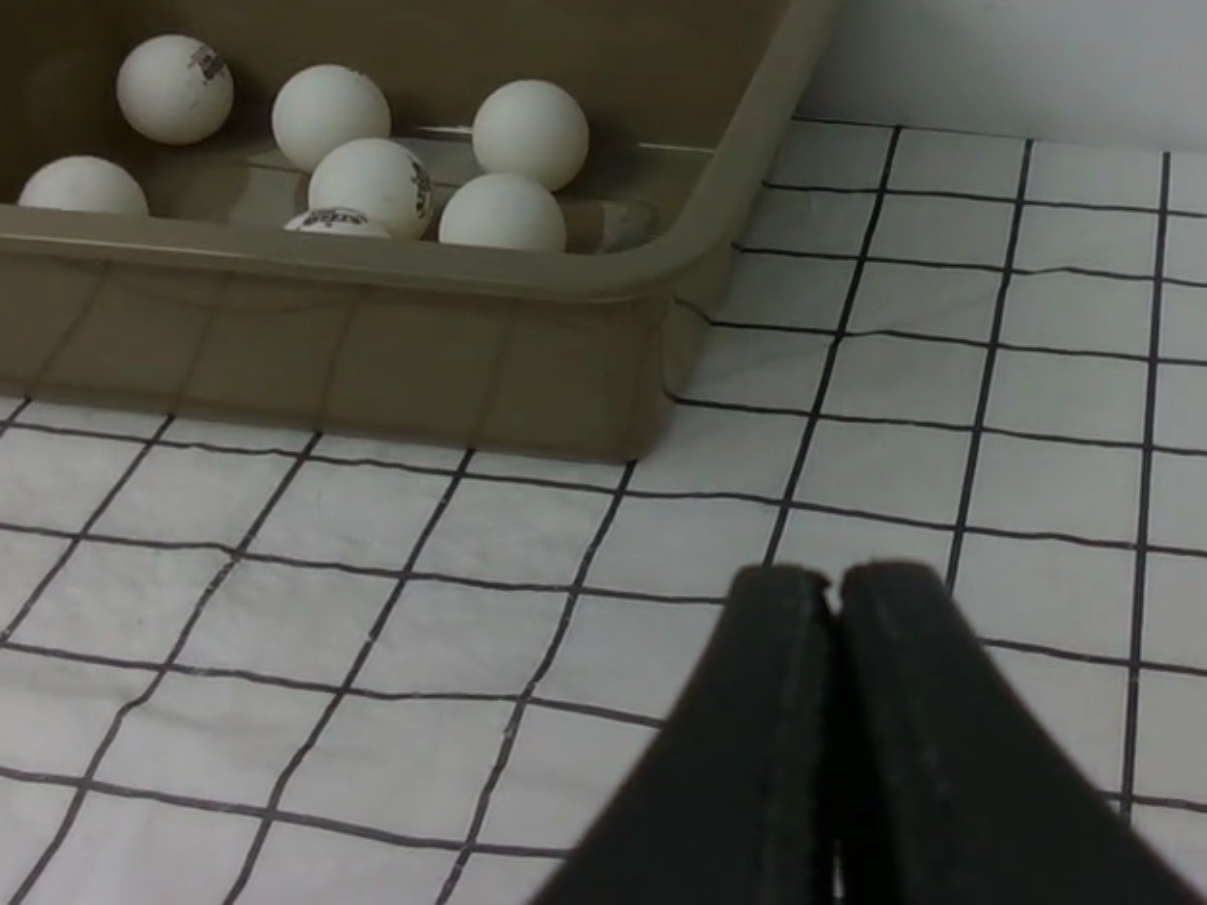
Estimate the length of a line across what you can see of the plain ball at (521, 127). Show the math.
True size ≈ 3.8 cm
Endpoints: (478, 115), (587, 147)
Size in pixels = √((587 - 478)² + (147 - 115)²) = 114 px
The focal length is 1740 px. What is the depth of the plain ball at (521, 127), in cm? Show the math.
Depth = focal length · true size / size in pixels = 1740 · 3.8 / 114 = 58.0 cm
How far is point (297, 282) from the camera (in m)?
0.453
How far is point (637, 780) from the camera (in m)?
0.087
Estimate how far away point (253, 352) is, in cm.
48.8
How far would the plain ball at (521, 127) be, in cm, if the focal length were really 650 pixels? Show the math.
Depth = focal length · true size / size in pixels = 650 · 3.8 / 114 = 21.7 cm
